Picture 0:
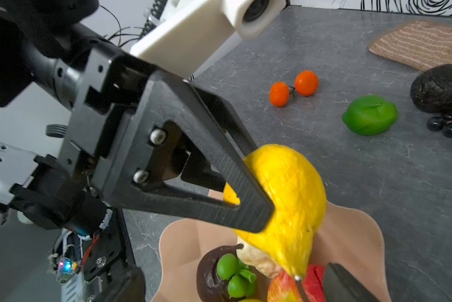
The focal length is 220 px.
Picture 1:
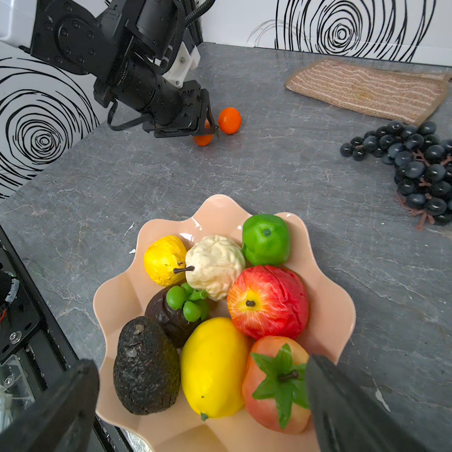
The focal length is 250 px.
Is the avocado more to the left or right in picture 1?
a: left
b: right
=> a: left
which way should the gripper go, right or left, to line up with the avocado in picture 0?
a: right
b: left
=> a: right
